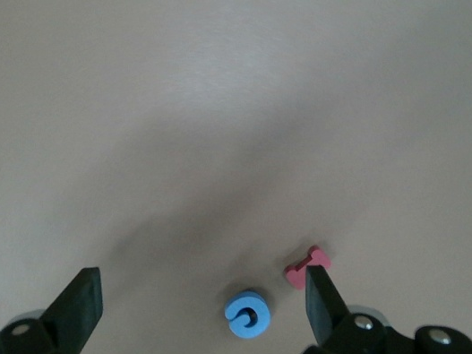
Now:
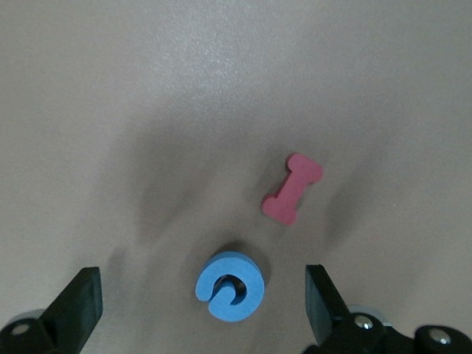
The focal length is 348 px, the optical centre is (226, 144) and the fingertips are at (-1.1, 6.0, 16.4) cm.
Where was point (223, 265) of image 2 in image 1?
[247, 300]
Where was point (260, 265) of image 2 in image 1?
[269, 305]
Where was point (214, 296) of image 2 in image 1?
[235, 318]
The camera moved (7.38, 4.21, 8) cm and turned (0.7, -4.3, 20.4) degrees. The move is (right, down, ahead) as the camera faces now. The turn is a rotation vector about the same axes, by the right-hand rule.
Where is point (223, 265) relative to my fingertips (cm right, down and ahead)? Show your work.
Same point in image 1: (247, 300)
Lens distortion: small
Without the rotation = (247, 300) rotated by (-0.7, 4.3, -20.4) degrees = (328, 285)
Shift in x = 328 - 223 = 105 px
Pixels from centre = 328 - 226 = 102 px
Depth = (focal length × move right - pixels from centre × move ahead) / shift = (348 × 7.38 - 102 × 8) / 105 = (2568.24 - 816) / 105 = 1752.24 / 105 = 16.7 cm
Right of the camera = (x - centre x) × depth / focal length = (223 - 226) × 16.7 / 348 = -0.1 cm
Down from the camera = (y - centre y) × depth / focal length = (265 - 144) × 16.7 / 348 = 5.8 cm
Offset = (right, down, depth) - fingertips = (-0.1, 5.8, 16.7) - (-1.1, 6.0, 16.4) = (1.0, -0.2, 0.3) cm
If I closed now, would that point be between the fingertips? yes
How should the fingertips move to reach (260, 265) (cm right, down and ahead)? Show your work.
Same point in image 1: (269, 305)
Lens distortion: small
Without the rotation = (269, 305) rotated by (-0.7, 4.3, -20.4) degrees = (351, 283)
Shift in x = 351 - 260 = 91 px
Pixels from centre = 351 - 226 = 125 px
Depth = (focal length × move right - pixels from centre × move ahead) / shift = (348 × 7.38 - 125 × 8) / 91 = (2568.24 - 1000) / 91 = 1568.24 / 91 = 17.2 cm
Right of the camera = (x - centre x) × depth / focal length = (260 - 226) × 17.2 / 348 = 1.7 cm
Down from the camera = (y - centre y) × depth / focal length = (265 - 144) × 17.2 / 348 = 6.0 cm
Offset = (right, down, depth) - fingertips = (1.7, 6.0, 17.2) - (-1.1, 6.0, 16.4) = (2.8, 0.0, 0.8) cm
If I closed now, would that point be between the fingertips? maybe
